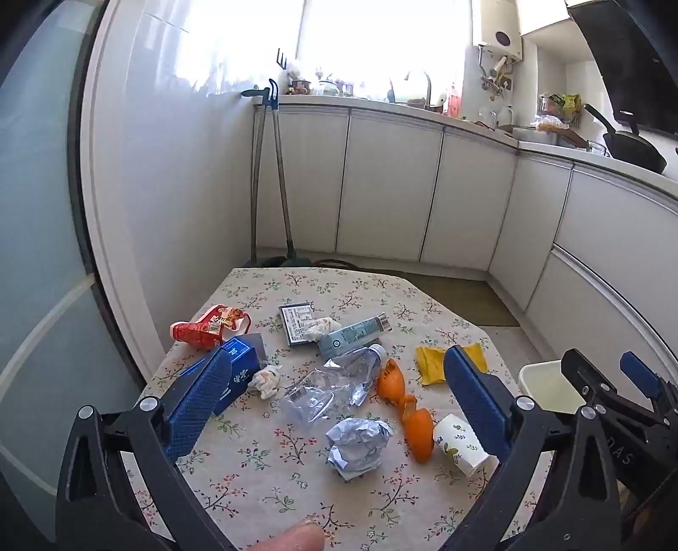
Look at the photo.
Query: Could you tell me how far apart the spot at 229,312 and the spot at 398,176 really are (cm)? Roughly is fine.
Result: 90 centimeters
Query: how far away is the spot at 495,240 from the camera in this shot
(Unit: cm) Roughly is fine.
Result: 116 centimeters
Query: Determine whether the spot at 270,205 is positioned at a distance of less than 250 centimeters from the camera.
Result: Yes
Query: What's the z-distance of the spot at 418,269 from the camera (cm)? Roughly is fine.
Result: 127 centimeters
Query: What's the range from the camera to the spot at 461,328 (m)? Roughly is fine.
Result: 0.52 meters
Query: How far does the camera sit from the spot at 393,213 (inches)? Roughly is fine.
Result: 44 inches
